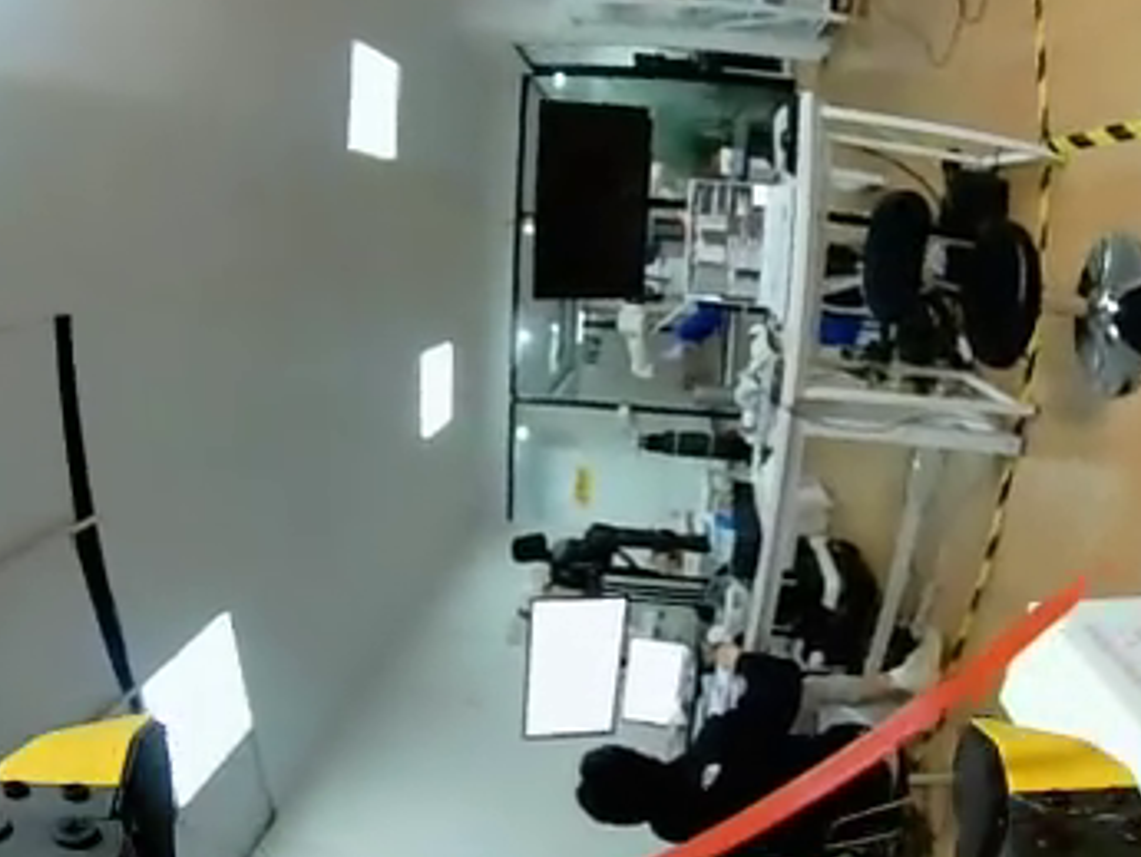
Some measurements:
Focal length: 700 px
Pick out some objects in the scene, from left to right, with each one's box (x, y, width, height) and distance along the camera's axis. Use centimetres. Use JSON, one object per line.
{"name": "white monitor", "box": [523, 599, 105, 139], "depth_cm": 244.5}
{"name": "black monitor", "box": [532, 99, 120, 202], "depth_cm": 201.4}
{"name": "white monitor", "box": [622, 639, 69, 89], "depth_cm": 245.8}
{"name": "white metal table", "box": [744, 93, 308, 572], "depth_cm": 181.8}

